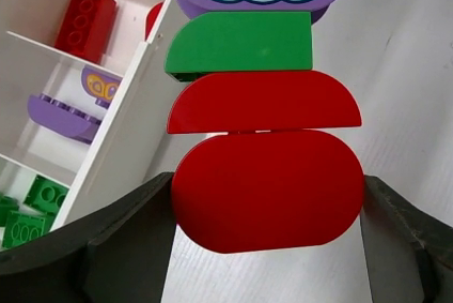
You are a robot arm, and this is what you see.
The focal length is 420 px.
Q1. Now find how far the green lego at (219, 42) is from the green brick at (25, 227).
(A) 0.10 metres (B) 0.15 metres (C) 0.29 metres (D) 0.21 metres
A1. C

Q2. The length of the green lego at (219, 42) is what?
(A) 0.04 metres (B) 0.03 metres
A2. A

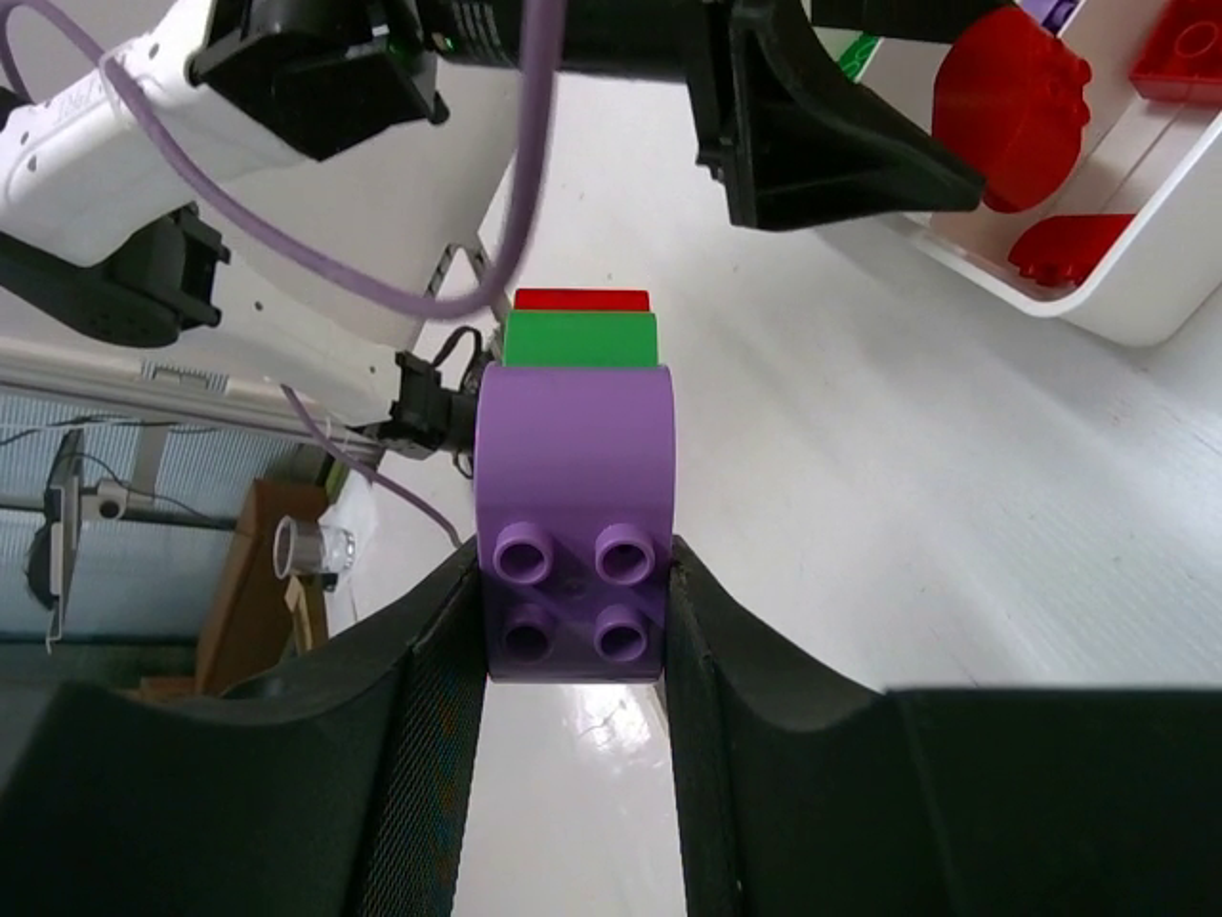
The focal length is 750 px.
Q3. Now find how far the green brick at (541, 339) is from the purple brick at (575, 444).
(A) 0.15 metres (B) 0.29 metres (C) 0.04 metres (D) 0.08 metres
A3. C

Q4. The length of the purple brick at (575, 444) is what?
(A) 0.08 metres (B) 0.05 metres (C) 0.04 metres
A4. B

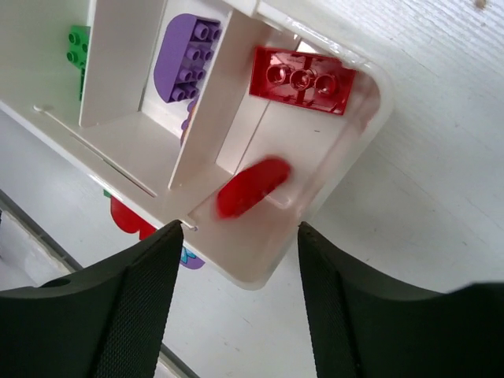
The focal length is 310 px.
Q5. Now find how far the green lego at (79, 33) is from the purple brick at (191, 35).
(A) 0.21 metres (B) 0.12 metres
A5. B

